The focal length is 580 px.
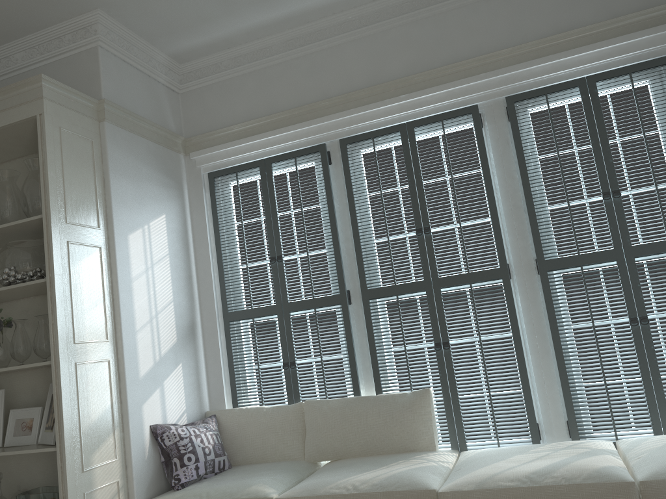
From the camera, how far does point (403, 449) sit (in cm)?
315

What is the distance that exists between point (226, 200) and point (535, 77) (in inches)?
82.6

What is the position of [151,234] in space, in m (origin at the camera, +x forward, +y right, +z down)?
(3.50, -1.10, -0.09)

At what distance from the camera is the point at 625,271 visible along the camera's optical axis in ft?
9.87

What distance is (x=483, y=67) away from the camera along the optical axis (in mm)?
3382

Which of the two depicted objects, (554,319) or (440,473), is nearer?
(440,473)

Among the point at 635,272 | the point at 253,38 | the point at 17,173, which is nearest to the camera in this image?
the point at 635,272

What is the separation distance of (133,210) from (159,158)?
1.63ft

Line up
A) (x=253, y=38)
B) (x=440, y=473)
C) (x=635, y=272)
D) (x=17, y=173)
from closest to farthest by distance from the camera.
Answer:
1. (x=440, y=473)
2. (x=635, y=272)
3. (x=17, y=173)
4. (x=253, y=38)

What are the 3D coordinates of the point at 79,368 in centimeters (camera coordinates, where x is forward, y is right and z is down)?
(283, -124, 59)

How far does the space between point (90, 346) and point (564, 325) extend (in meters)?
2.47

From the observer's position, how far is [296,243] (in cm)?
374

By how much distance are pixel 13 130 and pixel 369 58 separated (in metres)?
2.10

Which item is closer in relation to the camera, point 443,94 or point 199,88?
point 443,94

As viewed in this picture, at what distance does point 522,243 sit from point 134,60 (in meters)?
2.61

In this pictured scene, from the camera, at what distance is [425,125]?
136 inches

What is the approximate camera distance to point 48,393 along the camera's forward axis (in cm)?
303

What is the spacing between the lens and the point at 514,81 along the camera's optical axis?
10.9ft

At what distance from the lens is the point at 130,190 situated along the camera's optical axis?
3.39m

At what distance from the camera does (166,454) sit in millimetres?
3184

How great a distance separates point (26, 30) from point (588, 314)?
3.58 meters

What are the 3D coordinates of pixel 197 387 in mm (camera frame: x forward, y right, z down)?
(3666, -862, 878)

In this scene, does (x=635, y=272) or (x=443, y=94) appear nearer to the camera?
(x=635, y=272)
